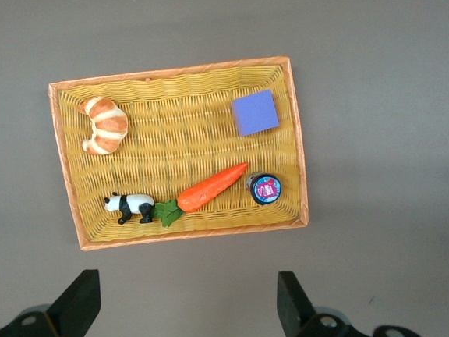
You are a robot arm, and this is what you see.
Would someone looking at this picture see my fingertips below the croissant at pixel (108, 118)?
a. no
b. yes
b

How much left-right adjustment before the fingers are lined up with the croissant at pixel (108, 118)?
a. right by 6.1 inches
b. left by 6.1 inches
b

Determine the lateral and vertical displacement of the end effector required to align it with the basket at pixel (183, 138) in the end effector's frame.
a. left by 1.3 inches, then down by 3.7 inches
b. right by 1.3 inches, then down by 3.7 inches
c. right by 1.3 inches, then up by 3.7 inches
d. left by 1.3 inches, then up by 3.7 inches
d

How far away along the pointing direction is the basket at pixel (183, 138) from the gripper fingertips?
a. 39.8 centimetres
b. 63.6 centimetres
a

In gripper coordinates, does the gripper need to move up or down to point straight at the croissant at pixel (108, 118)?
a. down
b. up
b

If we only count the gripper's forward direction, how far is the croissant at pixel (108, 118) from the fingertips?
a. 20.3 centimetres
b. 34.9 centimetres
b

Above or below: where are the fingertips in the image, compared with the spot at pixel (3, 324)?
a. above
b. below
a

